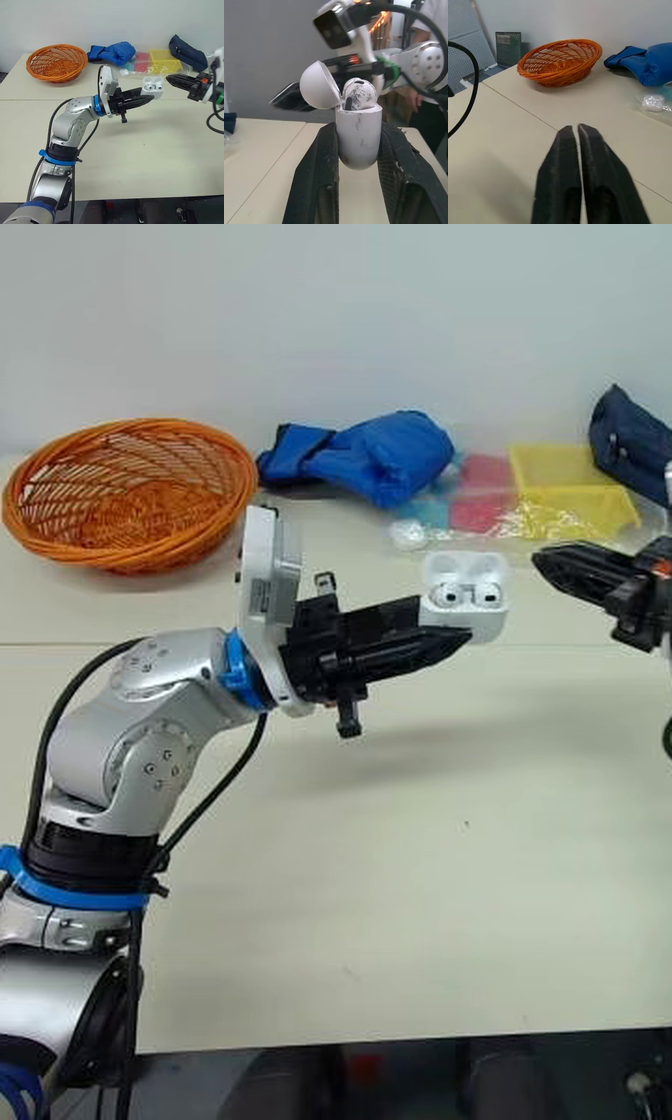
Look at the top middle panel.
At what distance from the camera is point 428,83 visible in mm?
271

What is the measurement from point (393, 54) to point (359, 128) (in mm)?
222

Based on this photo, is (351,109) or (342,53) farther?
(342,53)

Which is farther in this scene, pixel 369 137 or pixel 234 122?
pixel 234 122

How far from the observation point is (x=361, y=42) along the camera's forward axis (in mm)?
206

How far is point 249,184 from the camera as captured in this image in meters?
0.384

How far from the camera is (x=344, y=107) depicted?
3.15 inches

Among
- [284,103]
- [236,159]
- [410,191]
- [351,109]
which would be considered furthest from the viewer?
[236,159]

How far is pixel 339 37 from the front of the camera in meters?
0.196

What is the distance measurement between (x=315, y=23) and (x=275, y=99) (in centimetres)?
9.1

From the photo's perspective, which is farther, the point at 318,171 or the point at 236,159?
the point at 236,159

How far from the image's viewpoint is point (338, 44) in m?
0.203

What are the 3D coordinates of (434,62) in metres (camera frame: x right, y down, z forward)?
(0.139, -0.070, 0.252)

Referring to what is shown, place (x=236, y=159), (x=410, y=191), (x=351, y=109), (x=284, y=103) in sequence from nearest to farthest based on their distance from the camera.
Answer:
(x=410, y=191) → (x=351, y=109) → (x=284, y=103) → (x=236, y=159)

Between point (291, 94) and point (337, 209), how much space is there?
14.0cm

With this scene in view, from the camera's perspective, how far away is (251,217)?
0.992 ft

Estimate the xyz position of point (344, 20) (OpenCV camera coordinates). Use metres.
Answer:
(0.008, -0.092, 0.183)

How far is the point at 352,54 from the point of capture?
21.4 centimetres

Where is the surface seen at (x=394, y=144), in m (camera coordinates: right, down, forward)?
(0.023, 0.013, 0.071)

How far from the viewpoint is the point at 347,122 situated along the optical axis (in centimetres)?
7.6

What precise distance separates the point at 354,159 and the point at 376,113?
0.022 m

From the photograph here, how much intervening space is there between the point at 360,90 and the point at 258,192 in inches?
14.31

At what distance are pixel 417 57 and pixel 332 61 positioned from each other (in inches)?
5.23
